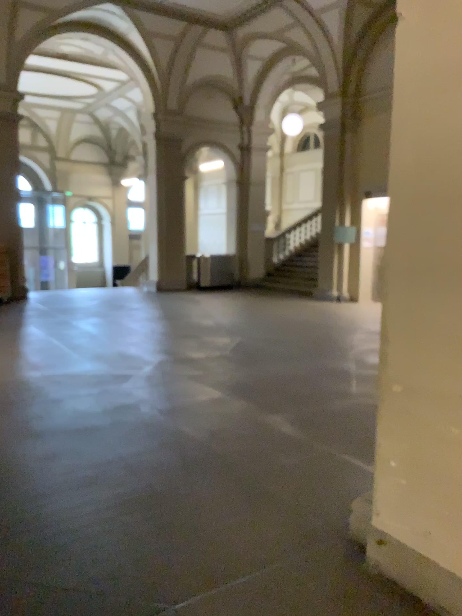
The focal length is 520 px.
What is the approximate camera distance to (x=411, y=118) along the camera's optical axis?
83.4 inches

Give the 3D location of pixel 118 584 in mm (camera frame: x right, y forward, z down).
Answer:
(-510, 2328, 1245)

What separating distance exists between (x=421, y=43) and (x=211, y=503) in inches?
100

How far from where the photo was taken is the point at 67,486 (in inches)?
126

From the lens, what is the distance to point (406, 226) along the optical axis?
2.18m

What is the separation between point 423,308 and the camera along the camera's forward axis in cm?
212

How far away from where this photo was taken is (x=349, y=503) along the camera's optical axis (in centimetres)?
303

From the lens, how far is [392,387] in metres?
2.29

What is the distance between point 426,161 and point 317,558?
6.19ft

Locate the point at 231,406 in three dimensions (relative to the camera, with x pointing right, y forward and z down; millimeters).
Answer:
(-9, 4707, 908)

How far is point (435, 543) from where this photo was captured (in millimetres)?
2150

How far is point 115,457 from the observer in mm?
3637

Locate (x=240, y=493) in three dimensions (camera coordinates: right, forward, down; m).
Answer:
(0.05, 3.16, 1.13)

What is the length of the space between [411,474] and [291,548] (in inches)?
30.6

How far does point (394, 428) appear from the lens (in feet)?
7.53

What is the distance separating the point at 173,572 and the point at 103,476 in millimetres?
1091

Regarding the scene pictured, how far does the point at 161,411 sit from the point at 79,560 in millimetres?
2095

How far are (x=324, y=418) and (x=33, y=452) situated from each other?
7.60 ft
